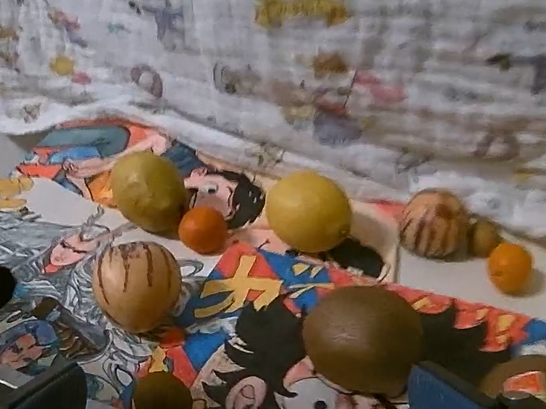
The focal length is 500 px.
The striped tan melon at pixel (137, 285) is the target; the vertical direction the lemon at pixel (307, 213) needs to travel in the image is down.
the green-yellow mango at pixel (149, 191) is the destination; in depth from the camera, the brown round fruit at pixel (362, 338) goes farther
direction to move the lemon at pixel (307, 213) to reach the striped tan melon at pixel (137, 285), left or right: left
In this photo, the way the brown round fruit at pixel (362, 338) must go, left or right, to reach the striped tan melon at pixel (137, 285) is left.
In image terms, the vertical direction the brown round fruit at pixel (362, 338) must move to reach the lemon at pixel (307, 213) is up.
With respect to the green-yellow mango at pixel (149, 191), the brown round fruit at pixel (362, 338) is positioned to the right in the frame.
